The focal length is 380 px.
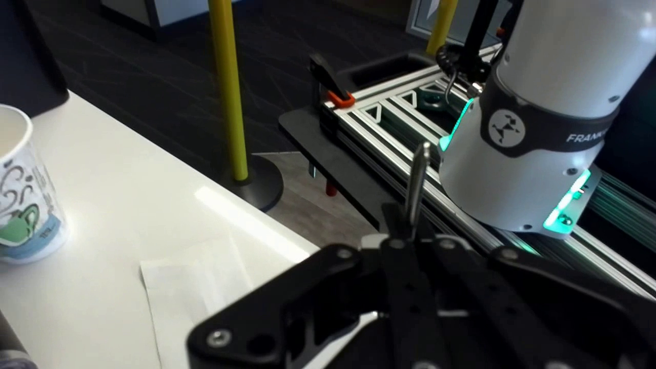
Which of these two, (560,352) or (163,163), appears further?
(163,163)

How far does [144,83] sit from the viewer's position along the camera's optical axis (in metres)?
2.124

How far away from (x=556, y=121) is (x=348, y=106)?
29.0cm

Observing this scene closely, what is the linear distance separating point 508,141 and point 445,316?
0.313 meters

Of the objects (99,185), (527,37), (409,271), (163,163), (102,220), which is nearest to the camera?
(409,271)

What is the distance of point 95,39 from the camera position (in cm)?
242.4

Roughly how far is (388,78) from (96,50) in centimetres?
235.6

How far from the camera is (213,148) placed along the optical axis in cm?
178.4

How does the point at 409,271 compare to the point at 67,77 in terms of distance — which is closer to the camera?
the point at 409,271

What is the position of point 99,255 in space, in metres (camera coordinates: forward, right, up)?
(0.345, -0.213, -0.064)

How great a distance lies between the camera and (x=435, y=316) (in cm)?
8.7

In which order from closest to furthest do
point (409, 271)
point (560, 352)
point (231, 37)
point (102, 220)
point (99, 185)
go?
point (560, 352) → point (409, 271) → point (102, 220) → point (99, 185) → point (231, 37)

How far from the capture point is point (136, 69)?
7.286 feet

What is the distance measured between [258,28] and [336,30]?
0.594m

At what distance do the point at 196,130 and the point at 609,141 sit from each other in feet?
5.687

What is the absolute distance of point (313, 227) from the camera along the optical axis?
1545 millimetres

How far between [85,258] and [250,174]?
53.16 inches

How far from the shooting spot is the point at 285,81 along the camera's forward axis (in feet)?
7.669

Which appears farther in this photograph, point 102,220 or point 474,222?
point 474,222

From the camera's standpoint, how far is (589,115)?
1.078 ft

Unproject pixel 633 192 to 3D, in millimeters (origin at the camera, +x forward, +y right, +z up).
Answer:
(483, 388, -9)

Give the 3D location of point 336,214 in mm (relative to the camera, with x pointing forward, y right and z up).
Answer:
(1600, 23, -121)

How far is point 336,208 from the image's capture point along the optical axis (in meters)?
1.623
